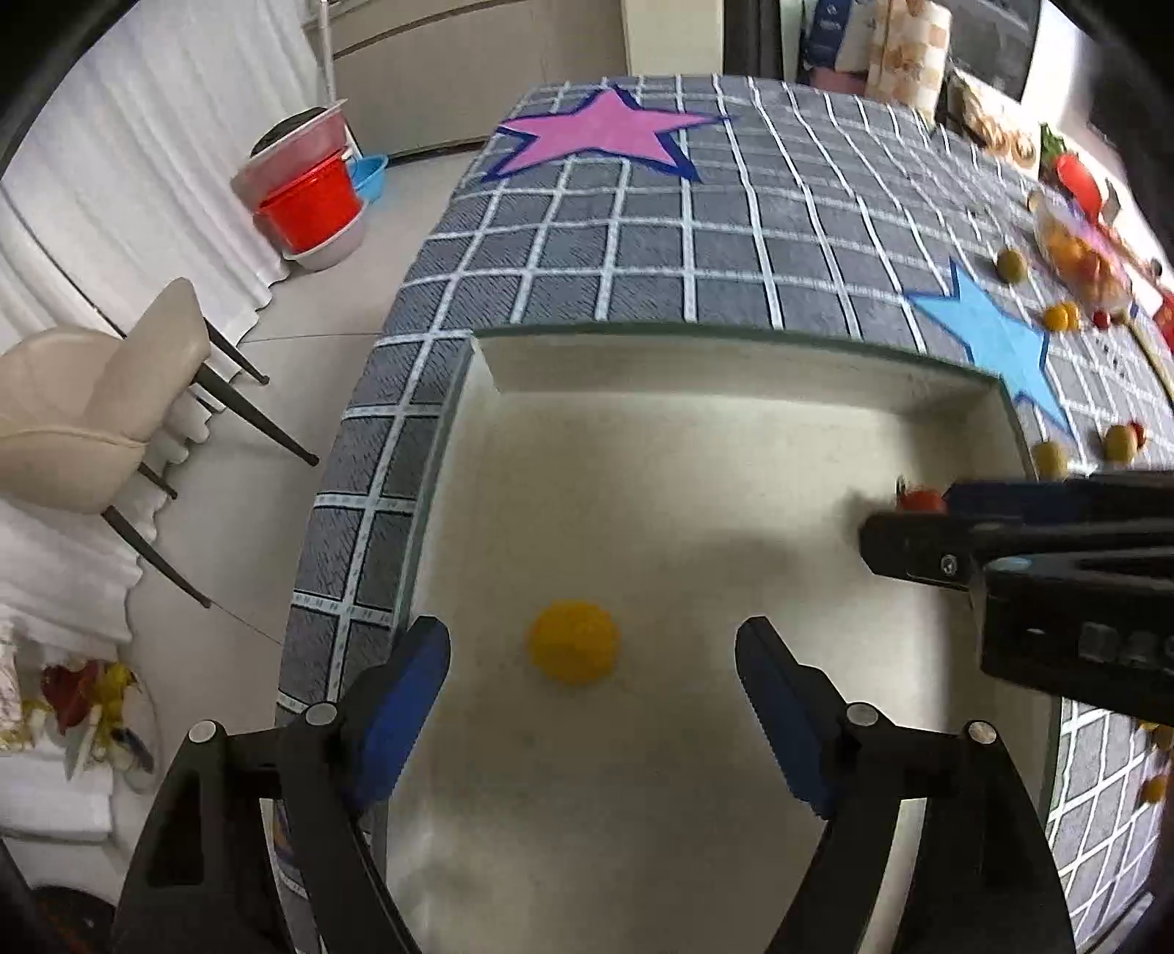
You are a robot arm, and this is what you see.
<question>Suppose a cable pulls the small yellow fruit located at [574, 652] and the pink star toward the lens at the same speed. Does the pink star arrive first?</question>
<answer>no</answer>
<question>Suppose you list the objects from nearest to farthest relative to the camera. Is the pink star listed later than the small yellow fruit located at [574, 652]?</question>
<answer>yes</answer>
